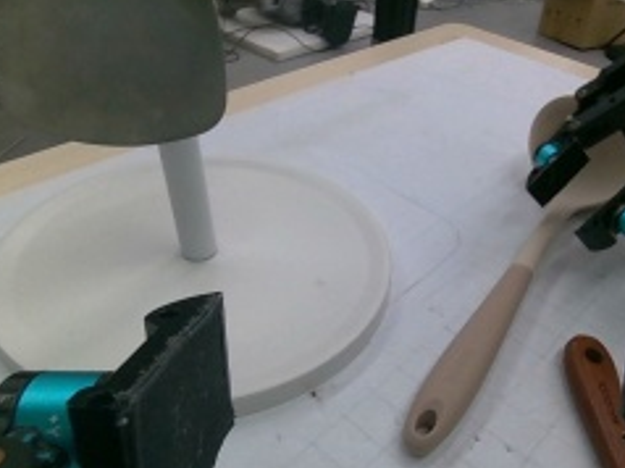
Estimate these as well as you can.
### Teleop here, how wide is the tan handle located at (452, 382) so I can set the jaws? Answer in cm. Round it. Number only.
2

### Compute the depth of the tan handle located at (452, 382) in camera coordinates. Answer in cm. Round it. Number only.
25

